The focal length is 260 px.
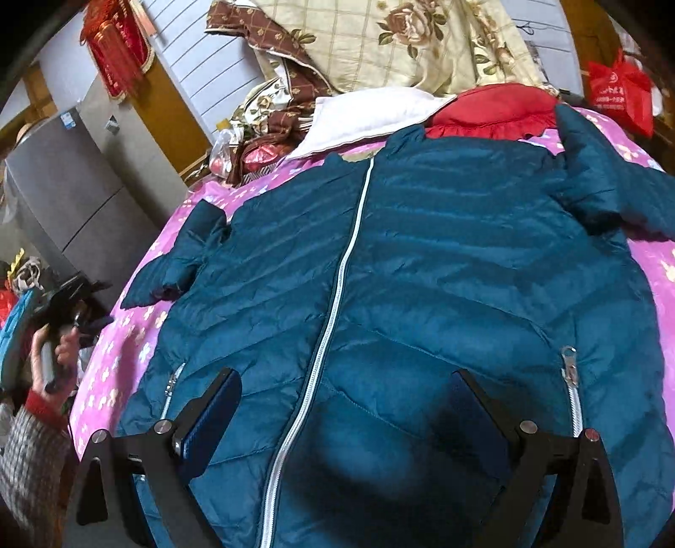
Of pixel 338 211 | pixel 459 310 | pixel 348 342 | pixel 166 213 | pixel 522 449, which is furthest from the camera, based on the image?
pixel 166 213

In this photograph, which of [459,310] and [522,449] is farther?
[459,310]

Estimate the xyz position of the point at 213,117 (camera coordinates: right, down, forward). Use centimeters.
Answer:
(-61.4, -87.4, 93.6)

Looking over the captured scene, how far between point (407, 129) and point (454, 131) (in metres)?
0.10

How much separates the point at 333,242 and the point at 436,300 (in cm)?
14.3

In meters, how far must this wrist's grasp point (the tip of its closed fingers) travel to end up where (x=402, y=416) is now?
0.05

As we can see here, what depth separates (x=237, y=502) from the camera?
0.12 meters

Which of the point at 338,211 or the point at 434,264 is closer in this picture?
the point at 434,264

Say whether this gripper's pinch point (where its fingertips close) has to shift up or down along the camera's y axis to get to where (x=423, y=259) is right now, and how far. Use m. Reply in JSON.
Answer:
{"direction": "up", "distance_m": 0.066}

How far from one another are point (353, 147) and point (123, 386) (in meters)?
0.69

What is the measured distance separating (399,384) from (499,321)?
0.07 m

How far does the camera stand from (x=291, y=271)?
0.870ft

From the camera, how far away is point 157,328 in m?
0.38

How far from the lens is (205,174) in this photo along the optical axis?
2.935 feet

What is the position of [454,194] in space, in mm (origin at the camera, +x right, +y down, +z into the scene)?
(127, -110, 246)

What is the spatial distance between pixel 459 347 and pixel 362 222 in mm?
188

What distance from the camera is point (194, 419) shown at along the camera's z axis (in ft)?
0.23

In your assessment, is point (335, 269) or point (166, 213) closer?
point (335, 269)

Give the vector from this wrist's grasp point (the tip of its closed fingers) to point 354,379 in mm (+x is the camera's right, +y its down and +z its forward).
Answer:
(9, 18, 33)

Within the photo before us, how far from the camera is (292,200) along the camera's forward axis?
15.24 inches

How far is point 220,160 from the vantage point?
2.759ft

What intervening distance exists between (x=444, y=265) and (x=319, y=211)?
0.20 meters

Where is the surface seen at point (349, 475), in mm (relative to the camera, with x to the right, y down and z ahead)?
(6, 100, 118)

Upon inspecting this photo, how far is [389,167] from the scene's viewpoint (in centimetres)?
34.3

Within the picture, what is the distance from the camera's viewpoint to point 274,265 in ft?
0.95

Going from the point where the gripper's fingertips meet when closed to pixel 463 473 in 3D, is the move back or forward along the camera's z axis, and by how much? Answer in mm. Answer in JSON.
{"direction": "back", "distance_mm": 30}

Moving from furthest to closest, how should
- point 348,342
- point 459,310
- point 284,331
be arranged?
1. point 284,331
2. point 348,342
3. point 459,310
